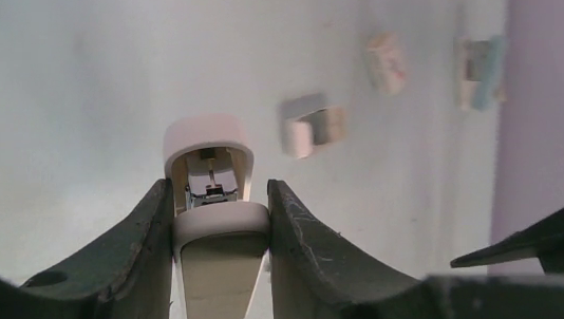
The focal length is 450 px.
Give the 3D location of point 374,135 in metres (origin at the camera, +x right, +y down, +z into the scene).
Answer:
(0.091, -0.025, 0.471)

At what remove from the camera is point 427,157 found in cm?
59.3

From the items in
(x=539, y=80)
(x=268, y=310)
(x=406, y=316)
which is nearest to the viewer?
(x=406, y=316)

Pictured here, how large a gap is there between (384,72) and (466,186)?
1.209 feet

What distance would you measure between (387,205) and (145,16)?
1.168 ft

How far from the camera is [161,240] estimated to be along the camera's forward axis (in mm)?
104

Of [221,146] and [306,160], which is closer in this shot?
[221,146]

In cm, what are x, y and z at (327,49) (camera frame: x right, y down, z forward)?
(3.8, -9.4, 38.7)

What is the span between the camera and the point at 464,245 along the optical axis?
2.498 feet

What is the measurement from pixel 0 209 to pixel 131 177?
0.069 meters

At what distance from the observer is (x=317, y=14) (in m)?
0.368

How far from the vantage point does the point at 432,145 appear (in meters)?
0.606

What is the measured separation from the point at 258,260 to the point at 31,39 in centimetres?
14.5

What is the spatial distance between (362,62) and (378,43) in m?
0.022

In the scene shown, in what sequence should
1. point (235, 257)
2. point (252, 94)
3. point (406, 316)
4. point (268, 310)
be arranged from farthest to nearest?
point (268, 310), point (252, 94), point (235, 257), point (406, 316)

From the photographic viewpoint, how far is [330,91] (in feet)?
1.301

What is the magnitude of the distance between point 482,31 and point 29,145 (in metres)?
0.702

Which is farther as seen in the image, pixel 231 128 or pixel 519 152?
pixel 519 152

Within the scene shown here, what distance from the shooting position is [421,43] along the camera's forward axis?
544 millimetres

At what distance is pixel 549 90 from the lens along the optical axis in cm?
84.8

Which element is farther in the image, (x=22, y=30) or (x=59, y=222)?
(x=59, y=222)

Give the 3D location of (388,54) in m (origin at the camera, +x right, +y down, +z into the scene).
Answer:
(0.098, -0.099, 0.436)

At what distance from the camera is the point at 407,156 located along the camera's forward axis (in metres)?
0.544
